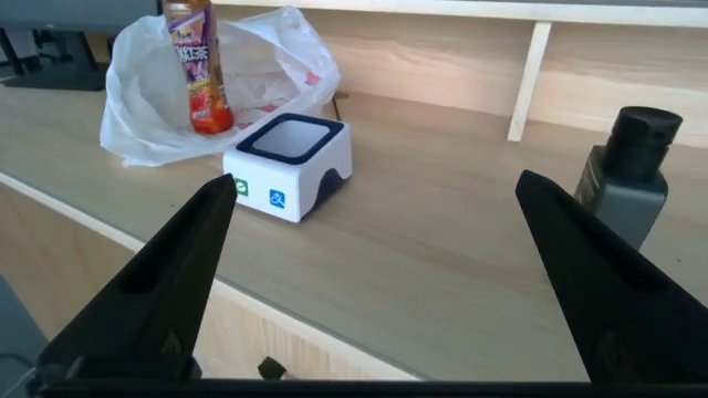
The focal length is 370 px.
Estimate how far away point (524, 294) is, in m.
0.287
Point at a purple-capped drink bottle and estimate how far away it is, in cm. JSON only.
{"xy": [194, 66], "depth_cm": 51.4}
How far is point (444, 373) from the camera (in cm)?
23.6
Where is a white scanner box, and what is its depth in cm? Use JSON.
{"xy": [290, 166], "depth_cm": 34.3}
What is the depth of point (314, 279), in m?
0.310
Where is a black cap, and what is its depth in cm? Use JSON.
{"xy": [644, 135], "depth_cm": 21.6}
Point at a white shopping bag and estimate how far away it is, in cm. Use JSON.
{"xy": [138, 133], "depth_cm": 48.8}
